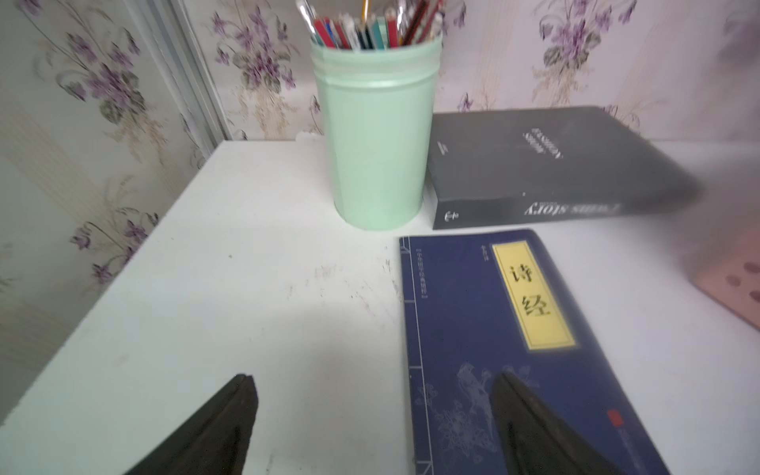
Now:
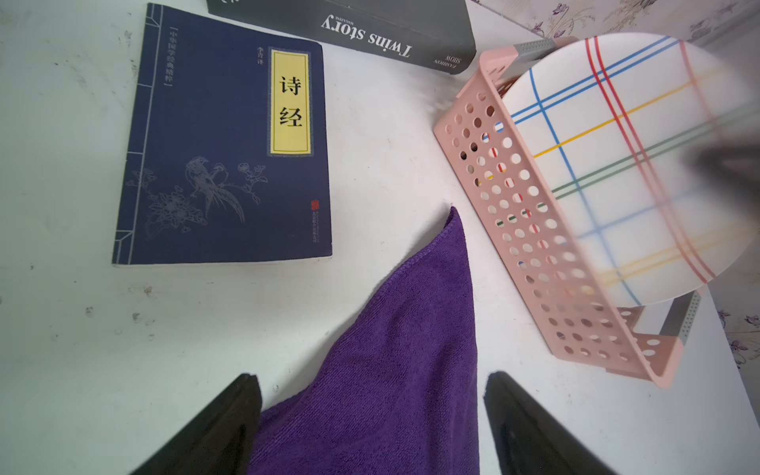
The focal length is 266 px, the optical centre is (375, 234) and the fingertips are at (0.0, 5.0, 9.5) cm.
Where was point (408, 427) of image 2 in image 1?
out of view
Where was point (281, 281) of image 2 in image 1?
out of view
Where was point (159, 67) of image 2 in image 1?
[416, 283]
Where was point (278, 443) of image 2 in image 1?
out of view
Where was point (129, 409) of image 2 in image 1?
out of view
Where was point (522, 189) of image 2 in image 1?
out of view
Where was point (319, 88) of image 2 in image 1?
[551, 270]
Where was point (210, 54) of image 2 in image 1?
[447, 262]
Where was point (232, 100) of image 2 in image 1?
[476, 300]
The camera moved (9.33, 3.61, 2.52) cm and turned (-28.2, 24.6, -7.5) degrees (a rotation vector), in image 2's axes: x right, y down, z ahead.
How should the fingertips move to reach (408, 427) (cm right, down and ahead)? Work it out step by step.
In image 1: out of view, so can't triangulate
Estimated depth ≈ 19.7 cm
Right of the camera ≈ 2.5 cm
Down from the camera ≈ 13.4 cm
Offset = (right, down, depth) - fingertips = (2.5, 13.4, 19.7) - (0.0, 5.0, 9.5) = (2.5, 8.4, 10.2) cm
Between the fingers? no
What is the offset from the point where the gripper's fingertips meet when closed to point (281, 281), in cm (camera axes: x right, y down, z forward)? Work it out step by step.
In image 1: out of view, so can't triangulate
Estimated depth ≈ 19.4 cm
Right of the camera ≈ -6.9 cm
Down from the camera ≈ 3.2 cm
Offset = (right, down, depth) - fingertips = (-6.9, 3.2, 19.4) - (0.0, 5.0, 9.5) = (-6.9, -1.8, 9.9) cm
Between the fingers? no
